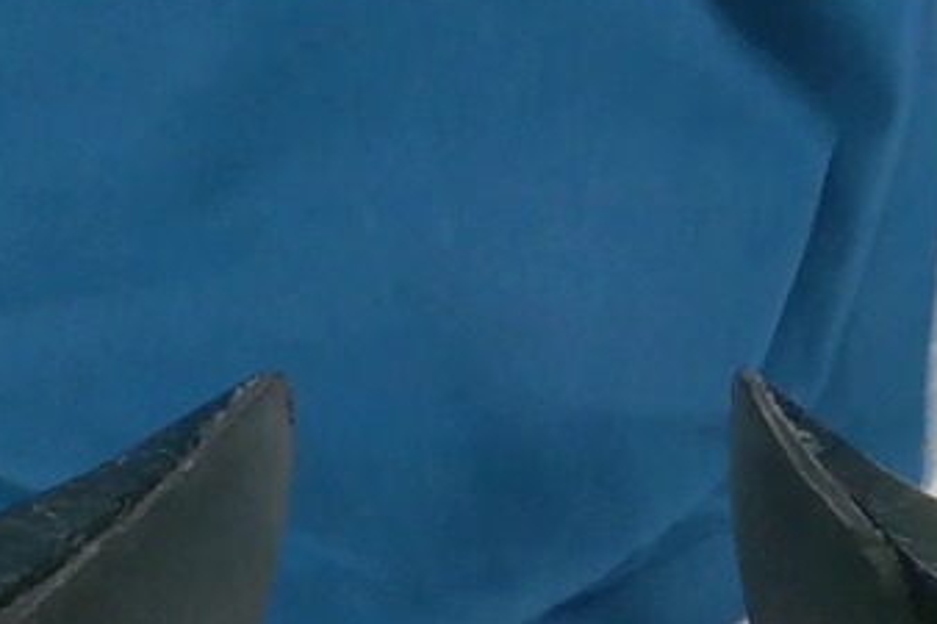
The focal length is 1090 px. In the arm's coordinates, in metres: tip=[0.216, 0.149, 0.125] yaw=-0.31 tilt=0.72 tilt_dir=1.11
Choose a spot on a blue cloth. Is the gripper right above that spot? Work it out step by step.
Blue cloth: pixel (31, 145)
Going straight down, the gripper lands at: (472, 300)
Offset right in the picture ≈ -0.084 m
Offset up in the picture ≈ 0.032 m
Picture right, in the arm's axes = (cos(yaw), sin(yaw)) = (cos(-0.31), sin(-0.31)) = (0.952, -0.305)
Picture up, in the arm's axes = (-sin(yaw), cos(yaw)) = (0.305, 0.952)
Move = offset right · picture right + offset up · picture up = -0.084 · (0.952, -0.305) + 0.032 · (0.305, 0.952) = (-0.070, 0.056) m
New position = tip + move = (0.216, 0.149) + (-0.070, 0.056) = (0.146, 0.205) m
Length of the move = √((-0.070)² + 0.056²) = 0.090 m
Lined up (within 0.02 m)? 0.090 ≥ 0.02, so no
